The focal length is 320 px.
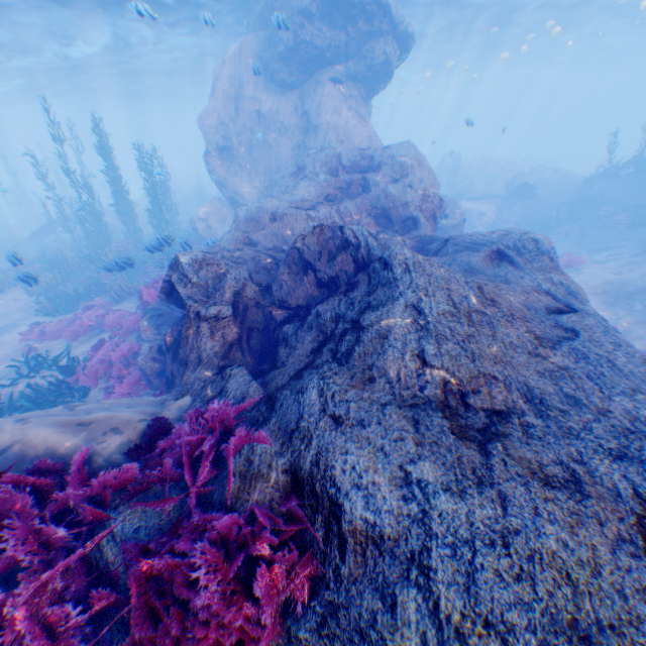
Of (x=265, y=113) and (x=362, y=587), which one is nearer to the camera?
(x=362, y=587)

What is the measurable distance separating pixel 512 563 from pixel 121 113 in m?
67.7

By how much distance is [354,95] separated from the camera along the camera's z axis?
16141 millimetres

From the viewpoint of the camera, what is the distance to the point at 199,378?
514cm

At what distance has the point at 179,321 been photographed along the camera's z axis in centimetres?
677

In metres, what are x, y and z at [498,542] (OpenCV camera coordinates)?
(1.23, 1.54, 2.26)

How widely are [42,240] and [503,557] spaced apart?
1334 inches

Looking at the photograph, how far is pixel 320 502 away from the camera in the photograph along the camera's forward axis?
2.83 m

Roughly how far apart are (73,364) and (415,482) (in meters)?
11.4

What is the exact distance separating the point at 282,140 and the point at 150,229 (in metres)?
19.1

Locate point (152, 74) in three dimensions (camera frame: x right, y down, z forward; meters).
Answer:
(-15.77, -23.07, 29.95)

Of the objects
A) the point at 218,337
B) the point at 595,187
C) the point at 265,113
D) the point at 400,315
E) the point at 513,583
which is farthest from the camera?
the point at 595,187

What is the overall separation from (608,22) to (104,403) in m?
45.9

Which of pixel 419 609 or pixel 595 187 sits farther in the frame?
pixel 595 187

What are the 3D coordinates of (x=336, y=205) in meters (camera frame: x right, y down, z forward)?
(0.42, -3.60, 9.89)

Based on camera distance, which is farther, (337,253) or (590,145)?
(590,145)

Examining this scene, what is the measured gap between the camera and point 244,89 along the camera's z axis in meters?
17.1

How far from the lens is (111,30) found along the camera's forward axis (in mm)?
19516

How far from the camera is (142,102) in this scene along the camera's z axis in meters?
43.2

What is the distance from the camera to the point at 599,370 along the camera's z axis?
3842 millimetres

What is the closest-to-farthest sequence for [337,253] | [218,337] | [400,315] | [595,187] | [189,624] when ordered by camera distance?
1. [189,624]
2. [400,315]
3. [218,337]
4. [337,253]
5. [595,187]

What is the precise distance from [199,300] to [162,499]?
133 inches

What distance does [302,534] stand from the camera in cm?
288
